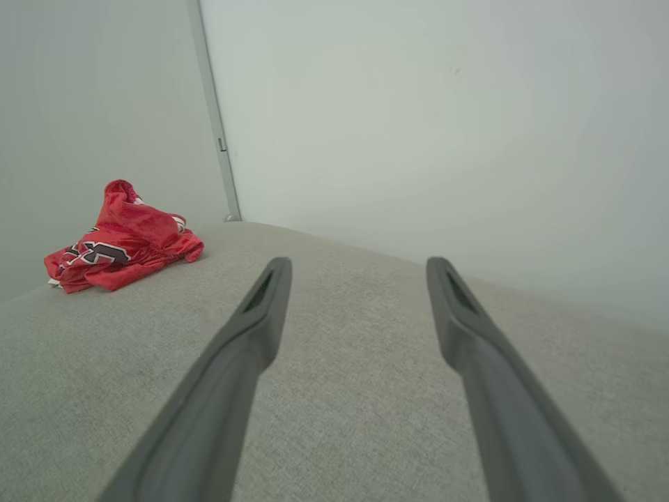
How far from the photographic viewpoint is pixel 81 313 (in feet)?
1.30

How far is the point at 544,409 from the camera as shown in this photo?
0.193 ft

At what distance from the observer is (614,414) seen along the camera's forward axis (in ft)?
0.74

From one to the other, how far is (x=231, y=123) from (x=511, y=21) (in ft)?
2.33

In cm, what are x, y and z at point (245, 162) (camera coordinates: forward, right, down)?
(95.1, -24.5, -24.7)

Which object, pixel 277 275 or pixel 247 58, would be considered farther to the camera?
pixel 247 58

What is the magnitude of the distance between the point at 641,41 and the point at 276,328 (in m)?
0.55

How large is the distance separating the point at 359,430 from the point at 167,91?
34.63 inches

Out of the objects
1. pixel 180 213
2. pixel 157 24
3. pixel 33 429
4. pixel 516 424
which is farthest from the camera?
pixel 180 213

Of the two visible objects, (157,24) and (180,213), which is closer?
(157,24)

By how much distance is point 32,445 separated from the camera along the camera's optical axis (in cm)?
25.1

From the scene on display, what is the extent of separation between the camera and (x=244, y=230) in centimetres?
63.8

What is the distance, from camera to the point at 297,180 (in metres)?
0.84

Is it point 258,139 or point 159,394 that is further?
point 258,139

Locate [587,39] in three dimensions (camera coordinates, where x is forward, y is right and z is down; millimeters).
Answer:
(403, 326, -274)

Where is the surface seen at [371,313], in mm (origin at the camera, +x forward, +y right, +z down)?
(352, 38, 65)

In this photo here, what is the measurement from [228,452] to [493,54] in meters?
0.59

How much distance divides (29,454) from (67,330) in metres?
0.15

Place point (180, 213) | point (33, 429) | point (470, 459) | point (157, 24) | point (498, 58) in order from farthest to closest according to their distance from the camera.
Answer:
point (180, 213) > point (157, 24) > point (498, 58) > point (33, 429) > point (470, 459)

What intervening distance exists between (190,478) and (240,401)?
18 millimetres

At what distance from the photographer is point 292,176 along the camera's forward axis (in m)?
0.85

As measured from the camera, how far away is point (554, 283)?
53.1 centimetres

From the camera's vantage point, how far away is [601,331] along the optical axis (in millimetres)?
315
